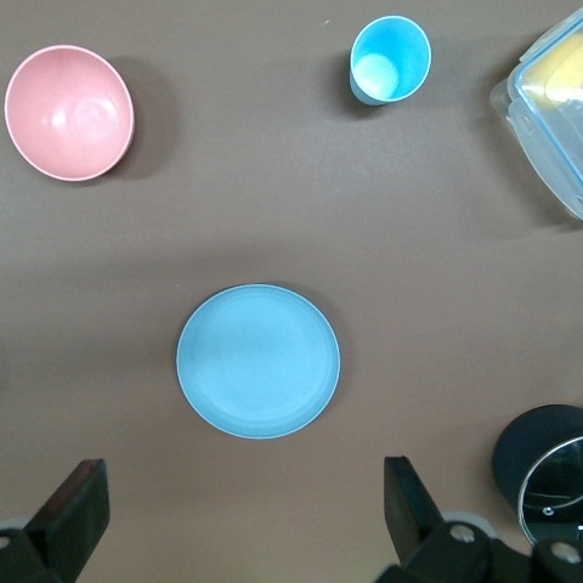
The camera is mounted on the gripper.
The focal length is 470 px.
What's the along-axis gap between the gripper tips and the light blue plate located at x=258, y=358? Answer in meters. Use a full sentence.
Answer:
To be level with the light blue plate located at x=258, y=358, the gripper must still advance 0.42 meters.
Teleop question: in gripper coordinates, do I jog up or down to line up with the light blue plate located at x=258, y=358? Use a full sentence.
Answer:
In gripper coordinates, pointing straight at the light blue plate located at x=258, y=358 requires the gripper to move down.
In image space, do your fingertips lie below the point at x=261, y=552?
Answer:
No.
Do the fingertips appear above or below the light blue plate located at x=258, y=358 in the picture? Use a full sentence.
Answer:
In the picture, the fingertips are below the light blue plate located at x=258, y=358.
